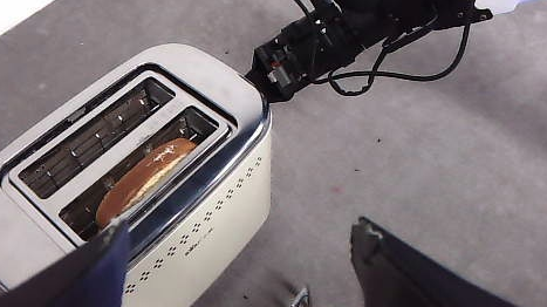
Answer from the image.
Could the gripper sweep through the whole right half of the photo and hit the toaster? no
If I pad the canvas so the toaster ends up centred, which side needs no padding, right or left? right
